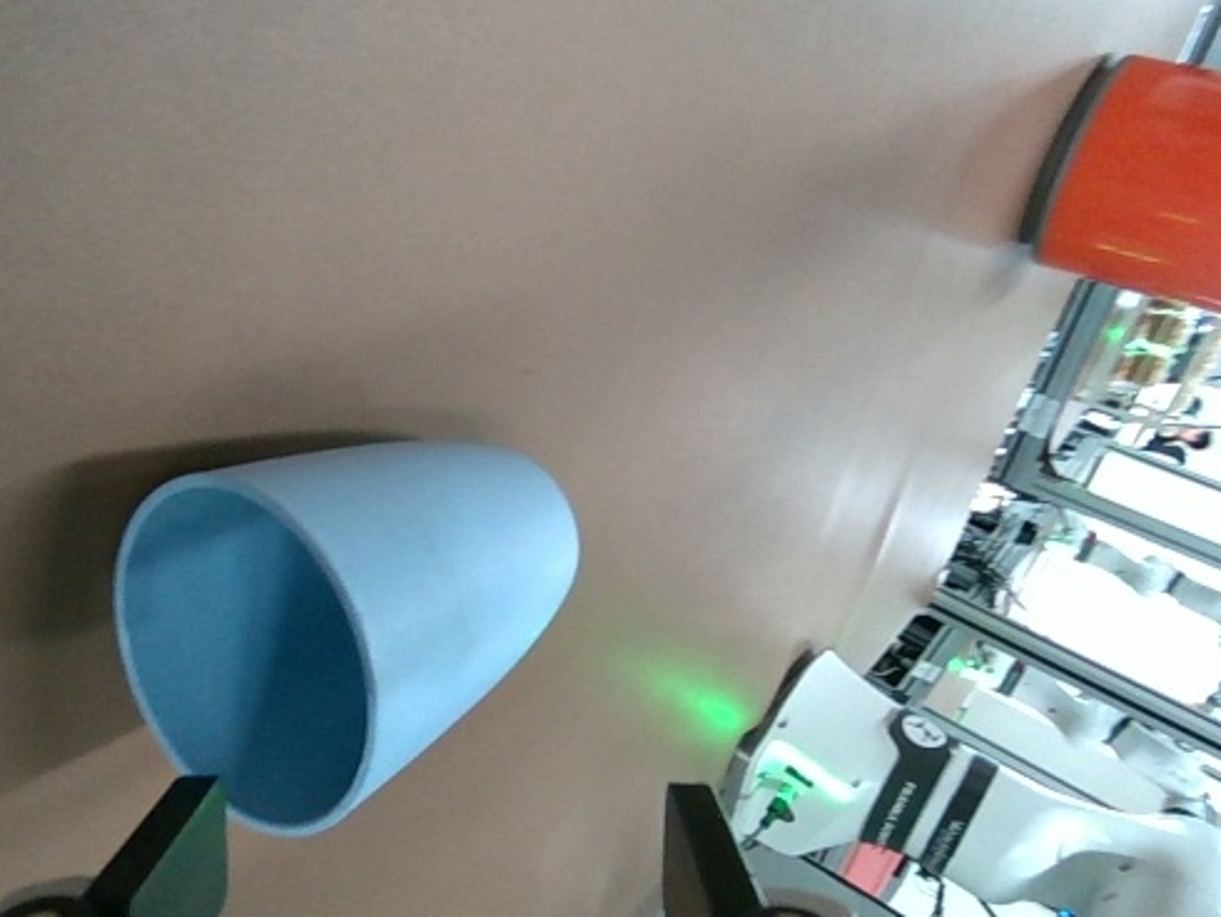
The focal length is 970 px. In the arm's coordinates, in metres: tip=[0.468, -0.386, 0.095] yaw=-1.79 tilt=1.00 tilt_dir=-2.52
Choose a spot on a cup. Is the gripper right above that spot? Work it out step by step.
Cup: pixel (267, 571)
Spot straight below the gripper: (159, 623)
Gap right in the picture ≈ 0.028 m
Gap up in the picture ≈ -0.006 m, ignoring height (the point only appears above the landing spot because of the viewpoint)
Picture right, in the arm's axes = (cos(yaw), sin(yaw)) = (cos(-1.79), sin(-1.79)) = (-0.217, -0.976)
Picture up, in the arm's axes = (-sin(yaw), cos(yaw)) = (0.976, -0.217)
Move = gap right × picture right + gap up × picture up = 0.028 × (-0.217, -0.976) + (-0.006) × (0.976, -0.217) = (-0.012, -0.026) m
Goal = tip + move = (0.468, -0.386) + (-0.012, -0.026) = (0.456, -0.412) m
Distance to move = √((-0.012)² + (-0.026)²) = 0.029 m
Lined up (within 0.02 m)? 0.029 ≥ 0.02, so no
